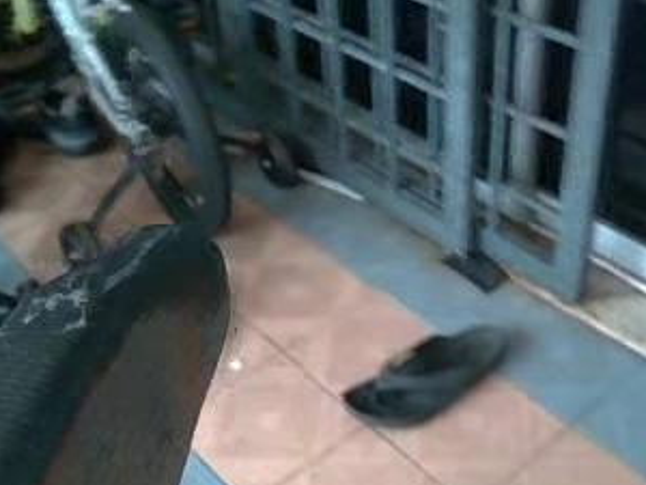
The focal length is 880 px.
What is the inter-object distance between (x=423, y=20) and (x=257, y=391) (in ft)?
2.00

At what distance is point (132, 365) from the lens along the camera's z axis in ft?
0.25

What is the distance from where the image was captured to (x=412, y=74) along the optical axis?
1.38 meters

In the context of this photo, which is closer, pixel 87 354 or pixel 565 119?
pixel 87 354

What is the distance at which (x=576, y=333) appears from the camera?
1.30 m

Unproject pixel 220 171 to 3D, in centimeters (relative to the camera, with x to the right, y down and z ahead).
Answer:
(-15.4, -11.0, 138.0)

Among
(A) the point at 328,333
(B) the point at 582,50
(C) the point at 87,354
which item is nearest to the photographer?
(C) the point at 87,354

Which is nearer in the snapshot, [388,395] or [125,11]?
[388,395]

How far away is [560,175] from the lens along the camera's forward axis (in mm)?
1331

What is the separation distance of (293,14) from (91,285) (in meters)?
1.54

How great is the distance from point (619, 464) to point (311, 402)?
1.408 feet

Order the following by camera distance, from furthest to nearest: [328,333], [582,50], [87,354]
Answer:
[328,333]
[582,50]
[87,354]

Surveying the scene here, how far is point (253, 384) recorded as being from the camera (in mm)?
1289

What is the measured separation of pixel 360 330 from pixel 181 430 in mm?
1273

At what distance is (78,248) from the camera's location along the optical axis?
1.46m

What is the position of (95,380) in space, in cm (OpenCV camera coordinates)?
(-1.7, 1.1, 7.1)

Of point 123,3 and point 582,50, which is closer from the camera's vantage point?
point 582,50

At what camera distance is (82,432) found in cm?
6.9

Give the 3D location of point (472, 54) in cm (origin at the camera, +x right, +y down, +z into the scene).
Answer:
(21.0, -26.3, 120.9)

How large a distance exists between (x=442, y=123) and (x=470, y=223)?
16.6 cm

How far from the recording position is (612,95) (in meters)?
1.09

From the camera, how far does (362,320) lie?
1.37 meters

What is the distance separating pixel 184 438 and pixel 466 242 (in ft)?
4.42
